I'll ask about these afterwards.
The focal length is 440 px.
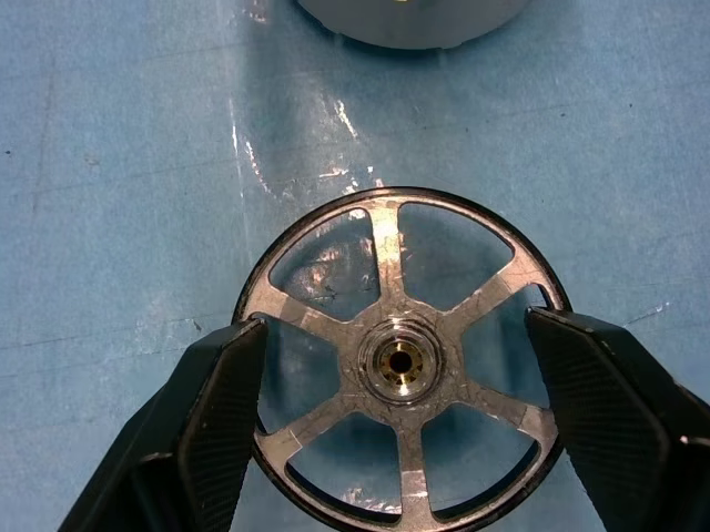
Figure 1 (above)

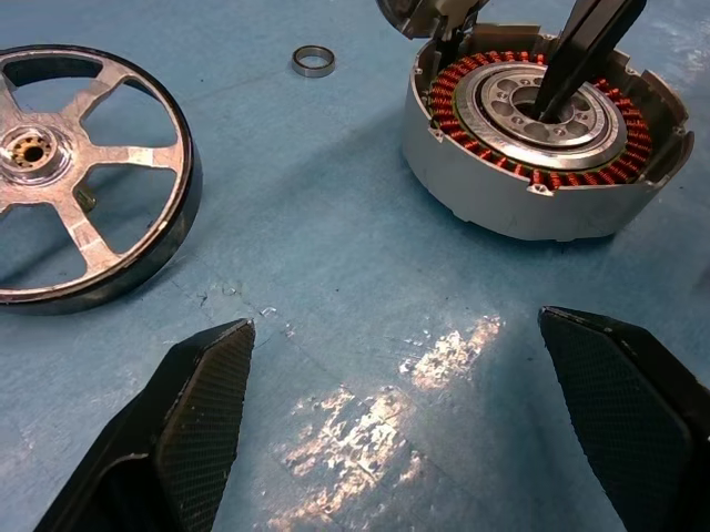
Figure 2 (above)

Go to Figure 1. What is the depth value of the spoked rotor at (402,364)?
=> approx. 9.4 cm
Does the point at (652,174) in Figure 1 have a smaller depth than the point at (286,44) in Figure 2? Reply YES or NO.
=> YES
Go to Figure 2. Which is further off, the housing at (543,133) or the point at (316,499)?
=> the housing at (543,133)
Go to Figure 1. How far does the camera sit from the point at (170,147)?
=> approx. 13.2 cm
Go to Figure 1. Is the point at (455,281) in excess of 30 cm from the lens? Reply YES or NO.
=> NO
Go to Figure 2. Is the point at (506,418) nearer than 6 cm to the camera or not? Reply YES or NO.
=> NO
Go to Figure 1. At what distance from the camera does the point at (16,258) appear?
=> approx. 13.0 cm
